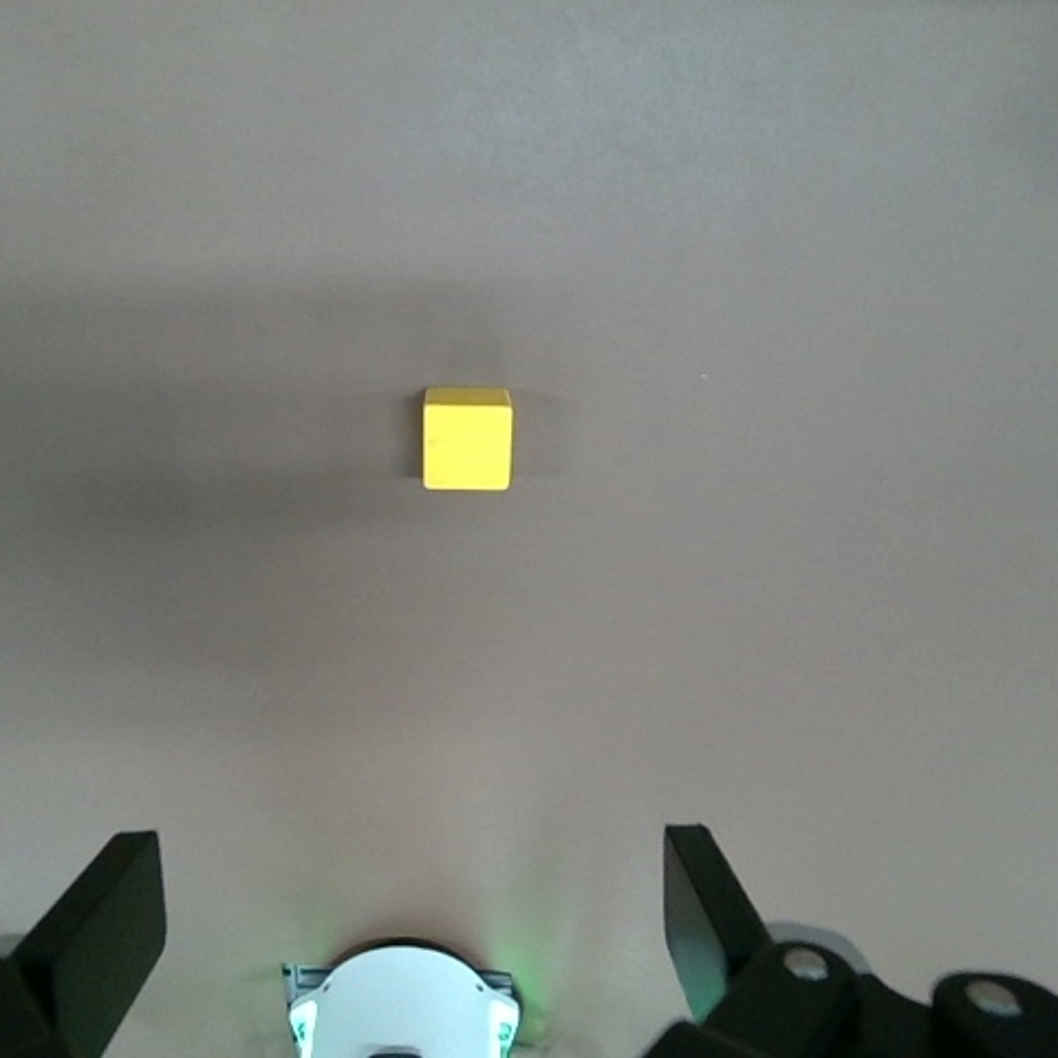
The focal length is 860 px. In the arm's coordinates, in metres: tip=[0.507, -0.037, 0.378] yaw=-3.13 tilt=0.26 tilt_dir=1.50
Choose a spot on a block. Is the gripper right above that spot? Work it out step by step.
Block: at (468, 437)
Where the gripper would land: (457, 421)
Offset right in the picture ≈ 0.006 m
Offset up in the picture ≈ -0.008 m
Picture right, in the arm's axes = (cos(yaw), sin(yaw)) = (cos(-3.13), sin(-3.13)) = (-1.000, -0.012)
Picture up, in the arm's axes = (-sin(yaw), cos(yaw)) = (0.012, -1.000)
Move = offset right * picture right + offset up * picture up = 0.006 * (-1.000, -0.012) + (-0.008) * (0.012, -1.000) = (-0.006, 0.008) m
Target = tip + move = (0.507, -0.037) + (-0.006, 0.008) = (0.501, -0.029) m
Distance to move = sqrt((-0.006)^2 + 0.008^2) = 0.010 m
Lined up (within 0.02 m)? 0.010 < 0.02, so yes
